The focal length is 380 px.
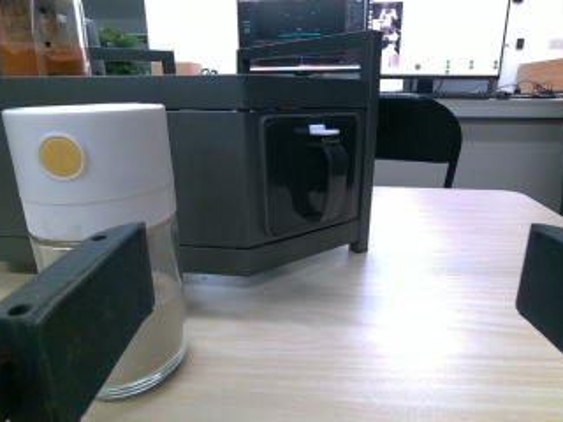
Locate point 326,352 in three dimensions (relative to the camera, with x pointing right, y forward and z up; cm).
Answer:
(2.4, 20.3, -7.5)

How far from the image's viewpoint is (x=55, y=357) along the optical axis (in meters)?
0.06

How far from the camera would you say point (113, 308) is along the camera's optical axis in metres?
0.08

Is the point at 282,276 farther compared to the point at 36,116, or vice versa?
the point at 282,276

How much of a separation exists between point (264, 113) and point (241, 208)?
60 millimetres

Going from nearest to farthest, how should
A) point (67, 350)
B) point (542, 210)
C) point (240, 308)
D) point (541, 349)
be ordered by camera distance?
point (67, 350)
point (541, 349)
point (240, 308)
point (542, 210)

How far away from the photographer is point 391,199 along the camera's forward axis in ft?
1.66

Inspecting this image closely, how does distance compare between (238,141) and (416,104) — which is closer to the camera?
(238,141)

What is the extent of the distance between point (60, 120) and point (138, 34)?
4.45 m

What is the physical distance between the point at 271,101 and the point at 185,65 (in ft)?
12.64

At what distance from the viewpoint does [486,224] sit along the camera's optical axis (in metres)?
0.40

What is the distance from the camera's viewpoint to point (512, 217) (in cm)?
42.2

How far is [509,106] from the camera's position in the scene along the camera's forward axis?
1.45 metres

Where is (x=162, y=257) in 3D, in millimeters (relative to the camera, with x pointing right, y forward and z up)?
(-53, 175, -21)

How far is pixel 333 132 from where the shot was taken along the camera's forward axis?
244 millimetres

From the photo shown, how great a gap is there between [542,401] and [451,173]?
36.73 inches

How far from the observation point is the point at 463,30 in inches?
64.42
